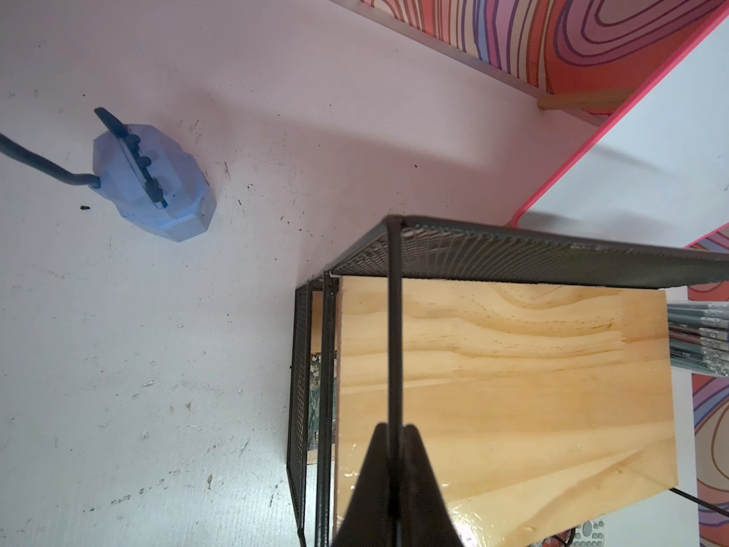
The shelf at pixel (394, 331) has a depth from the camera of 7.9 cm.
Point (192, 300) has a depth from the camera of 28.1 cm.
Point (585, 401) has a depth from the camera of 19.1 cm.
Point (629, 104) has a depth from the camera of 22.2 cm.
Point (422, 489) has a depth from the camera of 6.7 cm.
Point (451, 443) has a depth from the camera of 16.5 cm.
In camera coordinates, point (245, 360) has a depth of 29.1 cm.
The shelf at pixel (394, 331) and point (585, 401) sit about 19.0 cm from each other.
